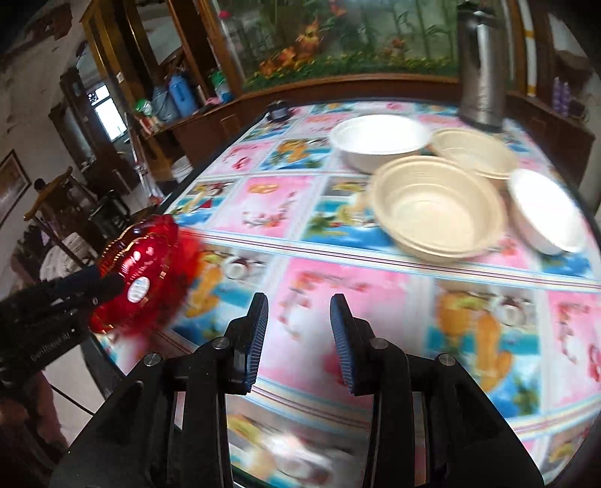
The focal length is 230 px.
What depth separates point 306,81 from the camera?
3.524 feet

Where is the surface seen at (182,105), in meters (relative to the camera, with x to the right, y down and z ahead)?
(-0.842, -1.024, 1.317)

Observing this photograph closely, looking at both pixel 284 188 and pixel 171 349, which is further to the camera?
pixel 284 188

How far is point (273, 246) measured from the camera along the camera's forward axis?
0.26m

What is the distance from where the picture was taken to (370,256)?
22.1 centimetres

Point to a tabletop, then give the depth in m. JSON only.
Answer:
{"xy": [301, 233], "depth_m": 0.266}

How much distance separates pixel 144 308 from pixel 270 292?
0.15 meters

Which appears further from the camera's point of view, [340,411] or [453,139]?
[453,139]

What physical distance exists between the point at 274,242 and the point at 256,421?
0.624ft

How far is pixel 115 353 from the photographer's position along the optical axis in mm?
205

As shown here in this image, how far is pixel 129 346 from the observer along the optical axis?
21.0cm

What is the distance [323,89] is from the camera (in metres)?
1.09

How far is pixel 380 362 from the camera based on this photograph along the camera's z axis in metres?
0.07

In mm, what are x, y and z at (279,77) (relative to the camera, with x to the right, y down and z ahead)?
(-112, -1011, 1129)

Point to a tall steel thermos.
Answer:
(481, 68)

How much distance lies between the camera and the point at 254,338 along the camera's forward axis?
0.08 meters

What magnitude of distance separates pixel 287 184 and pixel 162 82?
1955mm

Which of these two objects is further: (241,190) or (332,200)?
(241,190)

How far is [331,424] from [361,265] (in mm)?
145
